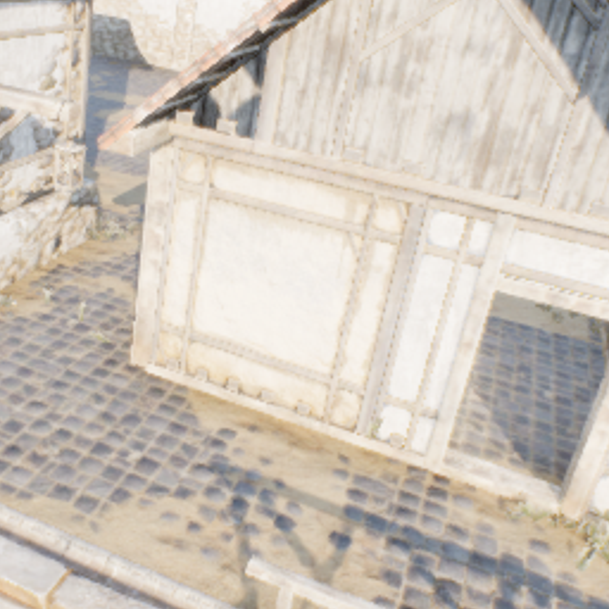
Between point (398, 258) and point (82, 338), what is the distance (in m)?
4.29

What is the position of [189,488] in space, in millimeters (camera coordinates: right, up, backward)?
(-1177, -1793, -7528)

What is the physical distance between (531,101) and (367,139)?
1457 millimetres

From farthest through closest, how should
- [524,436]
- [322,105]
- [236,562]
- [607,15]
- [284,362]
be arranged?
[524,436], [284,362], [322,105], [236,562], [607,15]

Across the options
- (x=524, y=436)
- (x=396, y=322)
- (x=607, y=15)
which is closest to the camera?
(x=607, y=15)

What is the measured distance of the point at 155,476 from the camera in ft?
24.8

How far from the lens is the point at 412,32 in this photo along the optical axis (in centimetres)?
685

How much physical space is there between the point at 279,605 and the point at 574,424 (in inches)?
232

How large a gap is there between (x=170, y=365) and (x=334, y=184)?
3.06 metres

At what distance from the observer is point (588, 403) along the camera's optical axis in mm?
10623

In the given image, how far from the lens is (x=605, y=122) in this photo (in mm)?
6718

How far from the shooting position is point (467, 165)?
7.18 meters

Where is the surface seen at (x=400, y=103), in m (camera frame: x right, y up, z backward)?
(0.85, 1.88, -7.12)

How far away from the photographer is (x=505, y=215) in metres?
7.31

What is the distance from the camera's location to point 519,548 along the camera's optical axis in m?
7.81

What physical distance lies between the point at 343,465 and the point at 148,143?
13.0 feet

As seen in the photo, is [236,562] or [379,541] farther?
[379,541]

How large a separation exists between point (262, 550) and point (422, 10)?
197 inches

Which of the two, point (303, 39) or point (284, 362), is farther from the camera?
point (284, 362)

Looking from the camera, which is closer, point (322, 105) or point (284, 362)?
point (322, 105)

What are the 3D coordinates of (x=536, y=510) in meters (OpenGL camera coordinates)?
(2.24, -2.02, -8.19)

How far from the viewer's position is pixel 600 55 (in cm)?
652

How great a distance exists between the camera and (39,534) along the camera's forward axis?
6.53m
